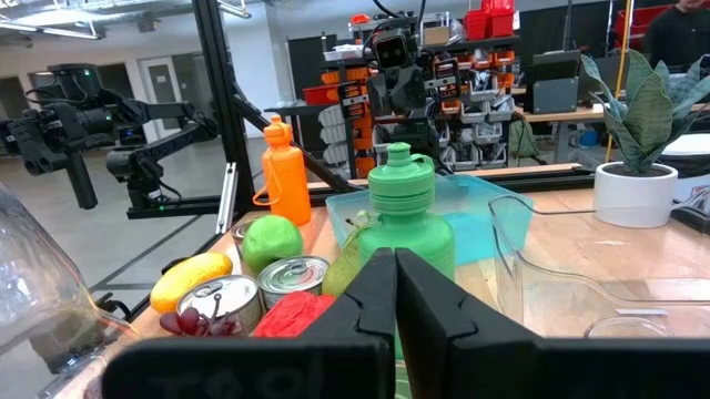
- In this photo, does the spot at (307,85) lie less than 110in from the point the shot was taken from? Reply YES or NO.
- NO
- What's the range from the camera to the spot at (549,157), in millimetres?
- around 3417mm
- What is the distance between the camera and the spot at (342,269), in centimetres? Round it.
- around 36cm
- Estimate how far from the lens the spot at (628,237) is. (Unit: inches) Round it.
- around 19in
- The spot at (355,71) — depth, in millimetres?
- around 2427mm
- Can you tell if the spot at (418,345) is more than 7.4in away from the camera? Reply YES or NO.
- NO
